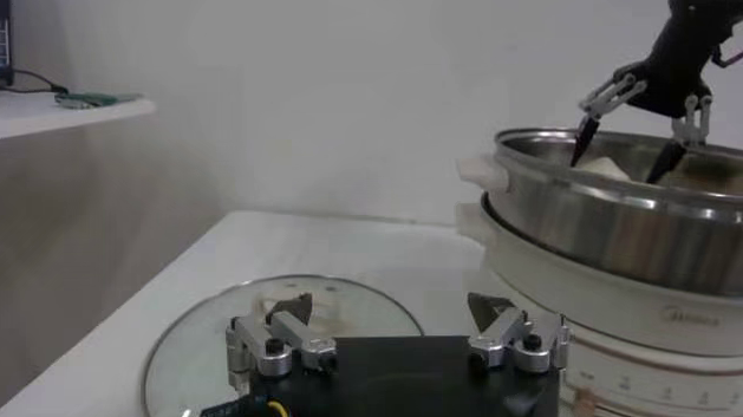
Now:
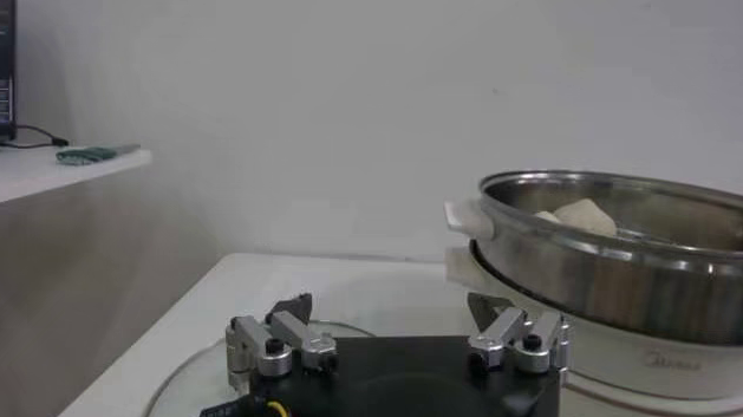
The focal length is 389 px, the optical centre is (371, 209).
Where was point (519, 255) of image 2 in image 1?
[534, 206]
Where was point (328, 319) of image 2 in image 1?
[332, 275]
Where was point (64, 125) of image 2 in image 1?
[63, 73]
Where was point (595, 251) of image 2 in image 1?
[616, 199]
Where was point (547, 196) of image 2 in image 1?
[565, 155]
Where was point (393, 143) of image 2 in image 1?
[403, 100]
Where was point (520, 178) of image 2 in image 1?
[537, 136]
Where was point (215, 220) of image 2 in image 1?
[219, 175]
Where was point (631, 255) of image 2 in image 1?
[654, 203]
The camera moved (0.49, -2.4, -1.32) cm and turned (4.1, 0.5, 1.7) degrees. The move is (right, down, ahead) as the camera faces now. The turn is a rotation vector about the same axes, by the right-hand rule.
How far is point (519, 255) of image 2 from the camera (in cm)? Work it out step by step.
Match in image 1: (534, 206)
Lens distortion: small
With the camera's turn undone = (534, 206) rotated by (-4.1, -0.5, -1.7) degrees = (531, 229)
Disparity in y = 229 − 255 = -26 px
Pixels from centre = 229 − 209 = 20 px
Depth = (focal length × move down − pixels from centre × move ahead) / disparity = (389 × (-2.4) − 20 × (-1.32)) / (-26) = (-933.6 − (-26.4)) / (-26) = -907.2 / (-26) = 34.9 cm
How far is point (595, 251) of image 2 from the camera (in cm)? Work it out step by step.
Match in image 1: (616, 199)
Lens distortion: small
With the camera's turn undone = (616, 199) rotated by (-4.1, -0.5, -1.7) degrees = (611, 220)
Disparity in y = 220 − 251 = -31 px
Pixels from centre = 220 − 209 = 11 px
Depth = (focal length × move down − pixels from centre × move ahead) / disparity = (389 × (-2.4) − 11 × (-1.32)) / (-31) = (-933.6 − (-14.52)) / (-31) = -919.08 / (-31) = 29.6 cm
